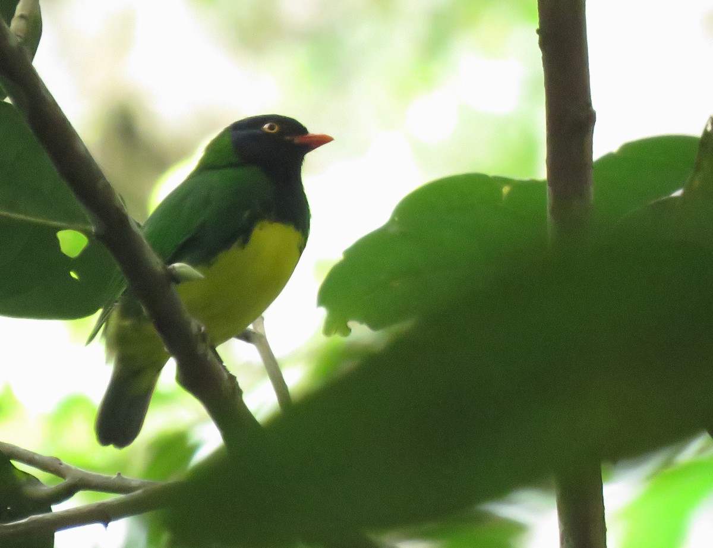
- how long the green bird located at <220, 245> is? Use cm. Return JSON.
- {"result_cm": 15.8}
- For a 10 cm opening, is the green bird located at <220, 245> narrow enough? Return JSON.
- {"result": true}
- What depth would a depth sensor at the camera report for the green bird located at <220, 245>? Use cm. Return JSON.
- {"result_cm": 56.4}
